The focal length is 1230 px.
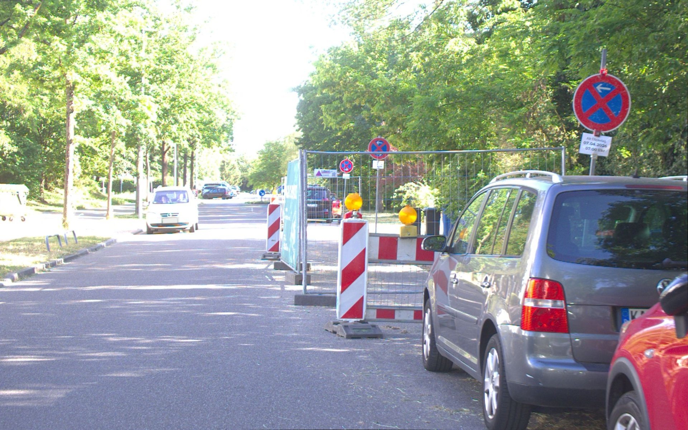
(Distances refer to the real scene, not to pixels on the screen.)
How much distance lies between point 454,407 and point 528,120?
38.7 ft

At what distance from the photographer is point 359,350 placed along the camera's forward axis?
38.4 ft

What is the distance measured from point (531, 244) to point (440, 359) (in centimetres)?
265

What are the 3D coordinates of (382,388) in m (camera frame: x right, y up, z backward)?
(0.32, -1.36, -9.42)

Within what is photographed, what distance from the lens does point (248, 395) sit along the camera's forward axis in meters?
8.92

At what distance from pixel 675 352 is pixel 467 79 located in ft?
64.1

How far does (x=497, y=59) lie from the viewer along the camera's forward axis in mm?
23665

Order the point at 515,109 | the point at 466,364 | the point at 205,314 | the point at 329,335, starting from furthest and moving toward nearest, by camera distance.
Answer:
the point at 515,109, the point at 205,314, the point at 329,335, the point at 466,364

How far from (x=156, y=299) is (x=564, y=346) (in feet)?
35.1

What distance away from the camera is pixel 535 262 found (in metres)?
7.20

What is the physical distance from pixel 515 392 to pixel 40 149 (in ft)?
221

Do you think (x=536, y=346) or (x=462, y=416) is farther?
(x=462, y=416)

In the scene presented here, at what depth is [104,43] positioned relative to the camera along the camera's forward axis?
3536cm

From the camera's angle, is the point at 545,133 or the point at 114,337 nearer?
the point at 114,337

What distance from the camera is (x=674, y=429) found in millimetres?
4830

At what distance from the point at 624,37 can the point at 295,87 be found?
5333 cm

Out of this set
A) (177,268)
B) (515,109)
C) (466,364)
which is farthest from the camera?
(177,268)

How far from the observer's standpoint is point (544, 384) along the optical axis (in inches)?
276

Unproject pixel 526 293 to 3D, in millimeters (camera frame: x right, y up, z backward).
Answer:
(1072, -478, -7119)

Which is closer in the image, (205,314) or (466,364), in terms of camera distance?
(466,364)

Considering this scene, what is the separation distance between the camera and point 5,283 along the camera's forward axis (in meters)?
19.5

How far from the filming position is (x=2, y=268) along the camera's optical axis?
21755 mm

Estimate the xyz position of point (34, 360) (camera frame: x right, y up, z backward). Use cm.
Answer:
(-272, -132, -1089)
